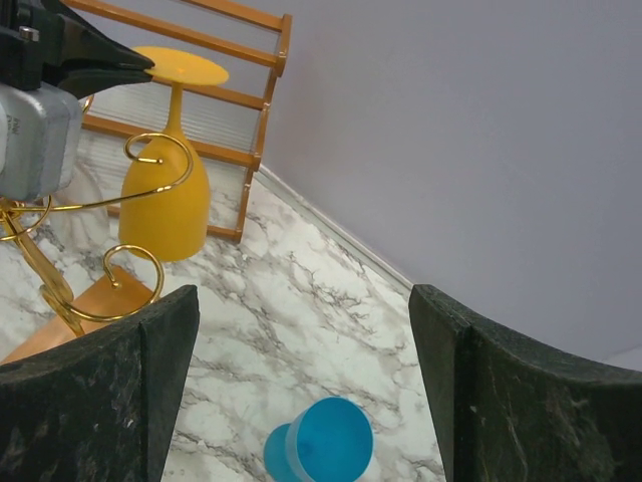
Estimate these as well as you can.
I want to know how far the point at (245, 450) is from the point at (329, 467). Use a full sentence. -> A string stretched from the point at (245, 450) to the point at (329, 467) would measure 5.0 in.
Relative to the camera, is the point at (329, 467) nearer than the point at (320, 73)? -> Yes
The point at (475, 200) from the point at (540, 452), distance? Use a full sentence. -> The estimated distance from the point at (540, 452) to the point at (475, 200) is 21.8 in.
